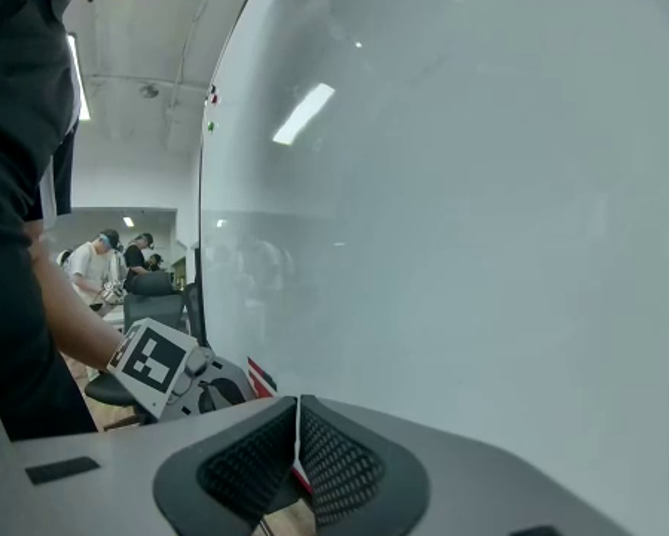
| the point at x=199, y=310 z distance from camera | 0.671 m. |
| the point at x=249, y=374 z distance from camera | 0.306 m. |
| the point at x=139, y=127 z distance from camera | 2.157 m. |
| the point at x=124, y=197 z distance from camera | 2.456 m. |
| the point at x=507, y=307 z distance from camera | 0.072 m. |
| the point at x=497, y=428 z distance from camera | 0.070 m. |
